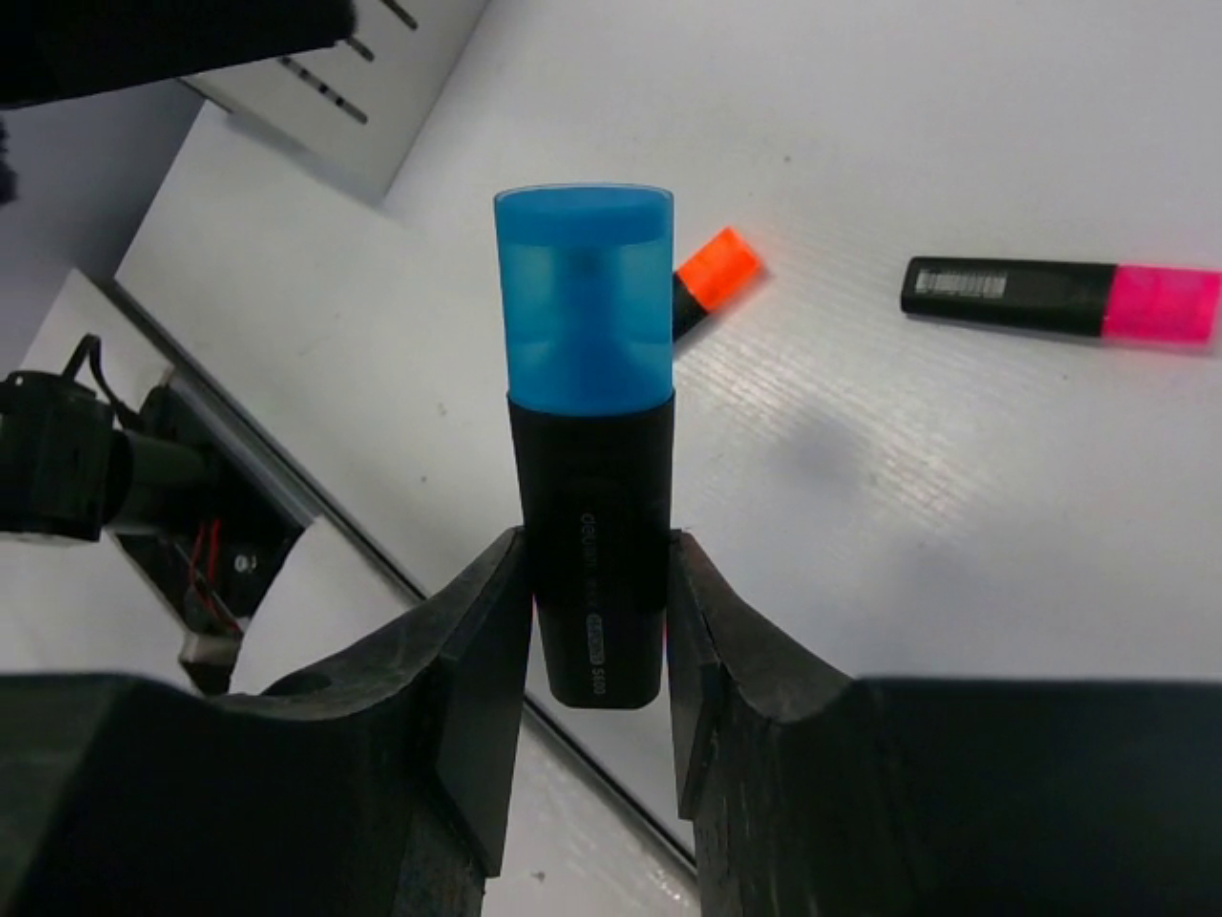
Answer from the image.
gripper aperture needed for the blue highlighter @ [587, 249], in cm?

Roughly 2.6 centimetres.

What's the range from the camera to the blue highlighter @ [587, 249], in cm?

Depth: 10.5 centimetres.

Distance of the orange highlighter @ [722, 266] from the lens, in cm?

The orange highlighter @ [722, 266] sits about 33.9 centimetres away.

